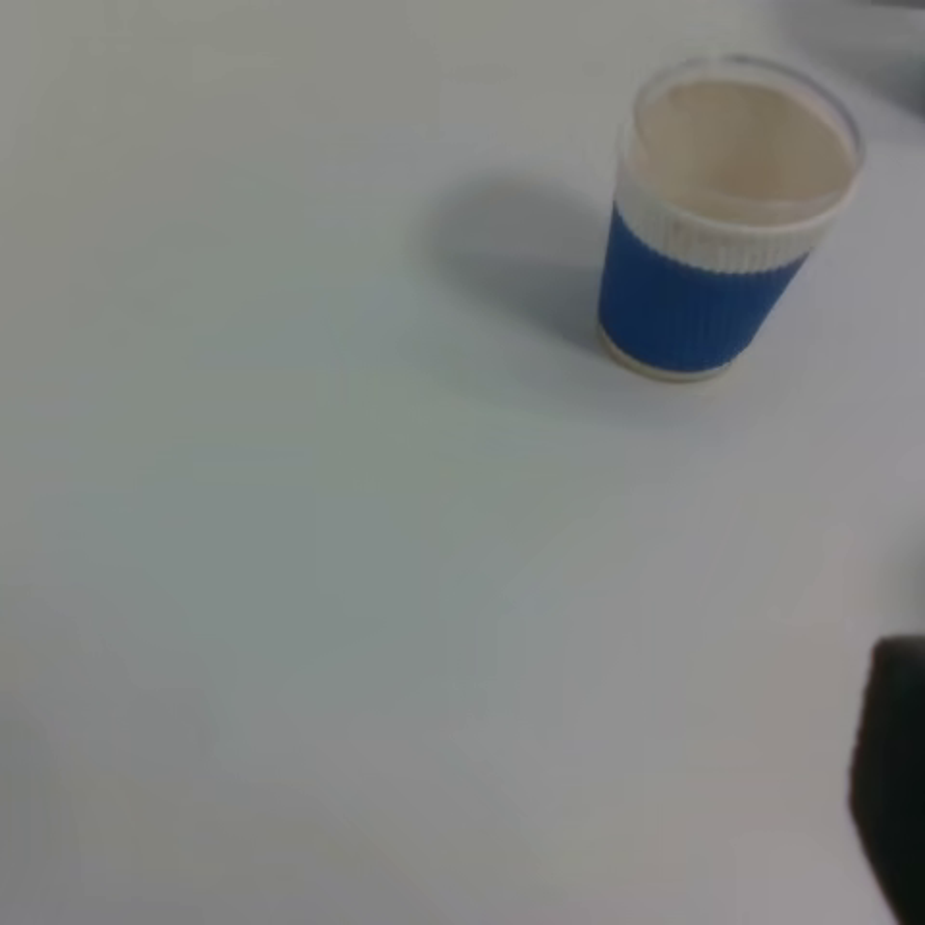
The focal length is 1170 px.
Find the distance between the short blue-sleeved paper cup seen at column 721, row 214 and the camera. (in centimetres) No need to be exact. 35 cm.
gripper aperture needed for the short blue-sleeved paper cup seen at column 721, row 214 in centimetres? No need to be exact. 6 cm.
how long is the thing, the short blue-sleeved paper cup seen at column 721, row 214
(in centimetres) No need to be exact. 11 cm.
